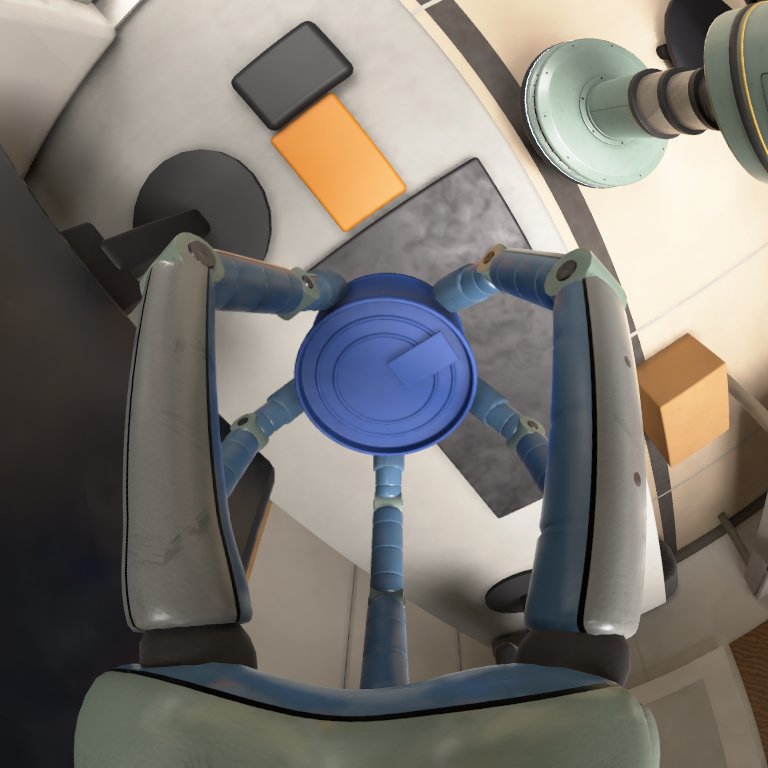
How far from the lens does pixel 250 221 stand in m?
0.453

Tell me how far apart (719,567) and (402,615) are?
3.252 m

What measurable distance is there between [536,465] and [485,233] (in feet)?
1.295

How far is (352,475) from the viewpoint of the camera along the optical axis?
701 millimetres

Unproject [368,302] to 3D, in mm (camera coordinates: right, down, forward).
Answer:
(-5, -28, 132)

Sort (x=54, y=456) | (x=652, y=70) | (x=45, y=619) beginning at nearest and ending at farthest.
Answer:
(x=45, y=619) < (x=54, y=456) < (x=652, y=70)

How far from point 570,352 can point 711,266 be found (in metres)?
1.770

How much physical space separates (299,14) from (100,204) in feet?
1.304

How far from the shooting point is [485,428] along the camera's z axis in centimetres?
61.6

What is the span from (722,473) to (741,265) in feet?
4.602

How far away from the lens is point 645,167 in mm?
779

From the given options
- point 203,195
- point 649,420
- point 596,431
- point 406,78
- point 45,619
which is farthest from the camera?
point 649,420

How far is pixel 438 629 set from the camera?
81.17 inches

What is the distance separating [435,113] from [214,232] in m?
0.322

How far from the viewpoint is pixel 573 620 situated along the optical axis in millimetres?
34

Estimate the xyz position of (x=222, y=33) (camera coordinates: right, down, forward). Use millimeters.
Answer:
(-208, -452, 323)

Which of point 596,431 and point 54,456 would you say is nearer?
point 596,431

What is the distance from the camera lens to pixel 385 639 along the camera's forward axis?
0.360ft

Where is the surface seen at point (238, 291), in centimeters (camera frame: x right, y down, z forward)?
(-3.4, -2.1, 8.4)

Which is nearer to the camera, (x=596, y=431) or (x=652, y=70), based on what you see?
(x=596, y=431)

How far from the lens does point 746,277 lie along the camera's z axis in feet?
3.739

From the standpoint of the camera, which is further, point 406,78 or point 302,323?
point 302,323

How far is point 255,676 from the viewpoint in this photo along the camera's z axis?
3.0cm
